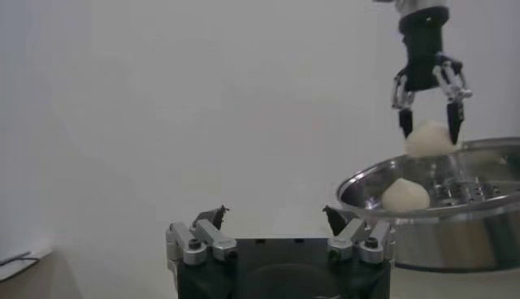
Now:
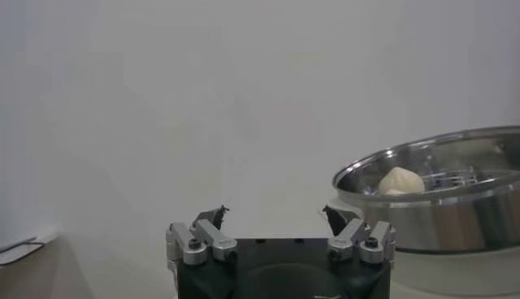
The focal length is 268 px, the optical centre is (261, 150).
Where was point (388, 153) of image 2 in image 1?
[392, 163]
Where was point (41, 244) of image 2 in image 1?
[36, 260]
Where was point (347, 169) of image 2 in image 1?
[350, 180]
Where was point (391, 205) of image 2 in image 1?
[396, 221]
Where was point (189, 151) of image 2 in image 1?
[188, 162]
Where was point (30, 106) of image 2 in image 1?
[27, 117]
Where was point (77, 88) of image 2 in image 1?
[75, 99]
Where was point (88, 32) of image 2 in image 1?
[86, 42]
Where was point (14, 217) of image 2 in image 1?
[9, 230]
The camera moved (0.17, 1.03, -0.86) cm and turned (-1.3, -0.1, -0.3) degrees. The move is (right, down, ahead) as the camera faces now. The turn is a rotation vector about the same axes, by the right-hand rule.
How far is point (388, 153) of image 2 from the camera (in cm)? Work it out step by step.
Match in image 1: (392, 163)
Lens distortion: small
Corrected for the turn = (392, 163) rotated by (1.3, 0.1, 0.3) degrees = (392, 158)
Shift in y = 158 - 153 = 5 px, too small to triangulate
Depth by eye ≈ 51.4 cm
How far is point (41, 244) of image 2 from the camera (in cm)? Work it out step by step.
Match in image 1: (36, 260)
Lens distortion: small
Corrected for the turn = (36, 260) rotated by (1.3, 0.1, 0.3) degrees = (38, 252)
Shift in y = 252 - 244 = 8 px, too small to triangulate
Depth by eye ≈ 57.9 cm
